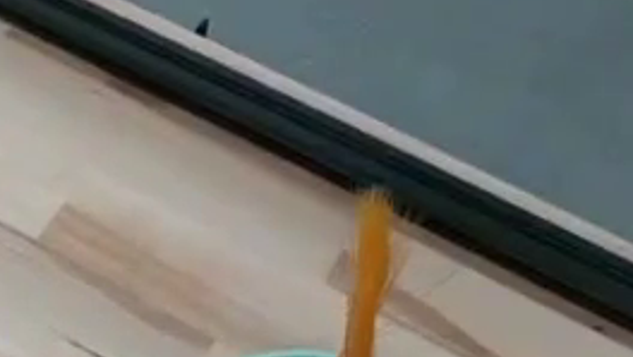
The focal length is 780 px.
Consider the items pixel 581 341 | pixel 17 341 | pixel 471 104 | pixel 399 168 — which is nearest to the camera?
pixel 17 341

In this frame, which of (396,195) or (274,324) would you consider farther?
(396,195)

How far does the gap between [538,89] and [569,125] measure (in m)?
0.102

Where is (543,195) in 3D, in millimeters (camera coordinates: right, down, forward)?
(426, 35, 1506)

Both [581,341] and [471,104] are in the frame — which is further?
[471,104]

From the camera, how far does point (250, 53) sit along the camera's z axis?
161.6 cm

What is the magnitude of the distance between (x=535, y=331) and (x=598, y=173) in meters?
1.296

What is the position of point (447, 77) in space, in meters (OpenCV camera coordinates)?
(0.263, -0.200, 1.646)

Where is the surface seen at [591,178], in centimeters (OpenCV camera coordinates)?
(52.7, 0.4, 154.4)

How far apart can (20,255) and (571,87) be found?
4.959ft

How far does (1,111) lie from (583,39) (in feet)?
5.201

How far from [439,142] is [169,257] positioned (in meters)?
1.251

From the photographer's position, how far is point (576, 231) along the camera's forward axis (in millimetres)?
360

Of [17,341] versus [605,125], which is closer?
[17,341]

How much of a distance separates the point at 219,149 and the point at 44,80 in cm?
9.4

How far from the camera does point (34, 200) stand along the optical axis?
1.135 ft

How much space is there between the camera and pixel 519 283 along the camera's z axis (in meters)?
0.354

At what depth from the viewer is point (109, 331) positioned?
31.5 centimetres

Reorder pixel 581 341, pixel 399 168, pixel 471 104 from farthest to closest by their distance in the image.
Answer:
1. pixel 471 104
2. pixel 399 168
3. pixel 581 341

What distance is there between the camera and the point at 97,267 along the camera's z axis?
0.331 metres

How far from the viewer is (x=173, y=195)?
35.7 cm

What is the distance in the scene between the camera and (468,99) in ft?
5.314

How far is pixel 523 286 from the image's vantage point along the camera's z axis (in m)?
0.354
